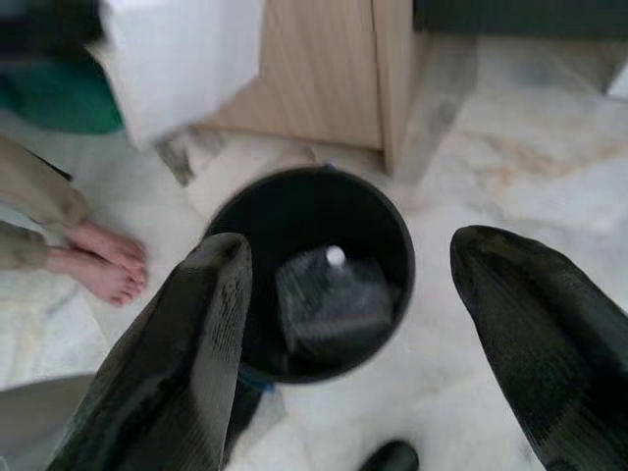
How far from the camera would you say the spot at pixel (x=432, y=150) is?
0.82 meters
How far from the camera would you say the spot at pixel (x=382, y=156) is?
0.84 meters
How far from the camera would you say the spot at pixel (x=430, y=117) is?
0.84 meters
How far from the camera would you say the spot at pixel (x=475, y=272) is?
0.09 meters
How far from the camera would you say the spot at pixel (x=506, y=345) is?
0.08 meters
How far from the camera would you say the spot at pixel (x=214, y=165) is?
0.92 meters
